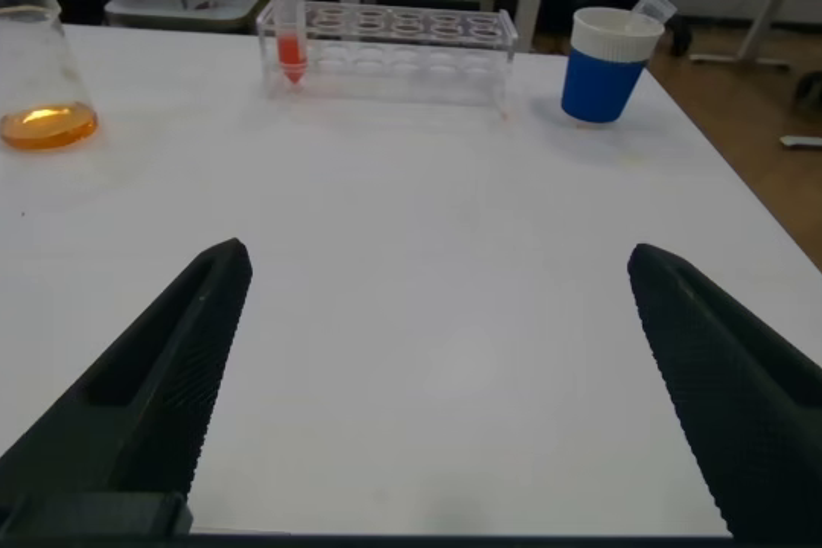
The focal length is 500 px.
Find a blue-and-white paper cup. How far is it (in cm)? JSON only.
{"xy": [614, 32], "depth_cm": 41.8}
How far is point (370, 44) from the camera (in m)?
0.53
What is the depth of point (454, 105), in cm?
50.6
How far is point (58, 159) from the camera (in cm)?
40.2
